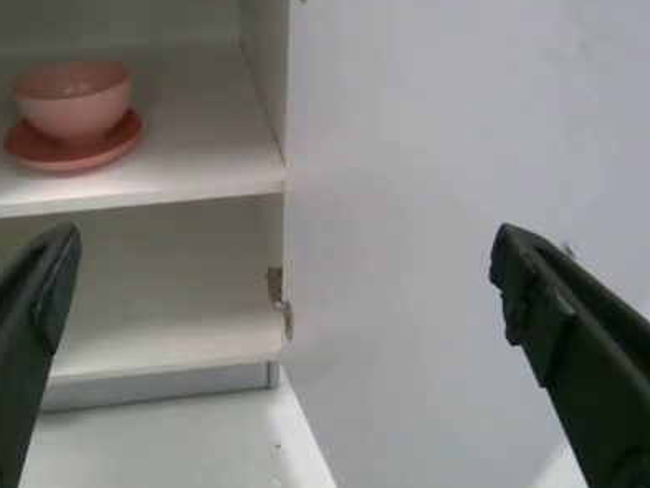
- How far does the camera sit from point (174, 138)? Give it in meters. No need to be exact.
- Depth: 0.65 m.
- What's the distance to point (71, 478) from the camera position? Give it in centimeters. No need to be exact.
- Somewhere near 71 cm.
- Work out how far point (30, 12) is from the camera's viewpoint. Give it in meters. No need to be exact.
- 0.82 m or so.
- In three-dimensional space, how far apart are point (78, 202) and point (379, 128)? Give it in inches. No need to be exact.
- It comes to 13 in.
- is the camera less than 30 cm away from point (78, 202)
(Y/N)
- N
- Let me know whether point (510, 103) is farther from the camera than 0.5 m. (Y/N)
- N
